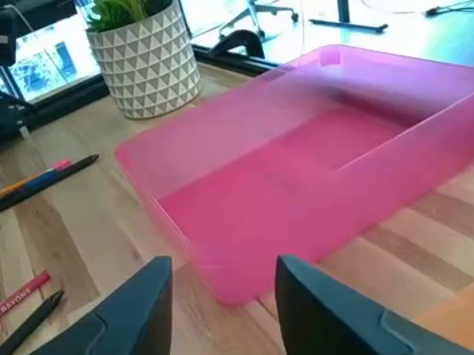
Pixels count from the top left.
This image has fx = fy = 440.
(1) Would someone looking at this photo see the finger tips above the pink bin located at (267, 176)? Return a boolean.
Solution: false
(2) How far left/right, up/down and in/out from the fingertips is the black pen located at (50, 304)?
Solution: left 12.1 cm / down 14.4 cm / forward 19.7 cm
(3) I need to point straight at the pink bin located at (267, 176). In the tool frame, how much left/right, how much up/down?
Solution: right 6.3 cm / down 6.9 cm
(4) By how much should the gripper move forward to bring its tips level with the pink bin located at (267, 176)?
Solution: 29.7 cm
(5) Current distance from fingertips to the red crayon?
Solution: 30.8 cm
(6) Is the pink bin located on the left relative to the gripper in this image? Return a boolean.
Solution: false
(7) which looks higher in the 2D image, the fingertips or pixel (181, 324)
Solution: the fingertips
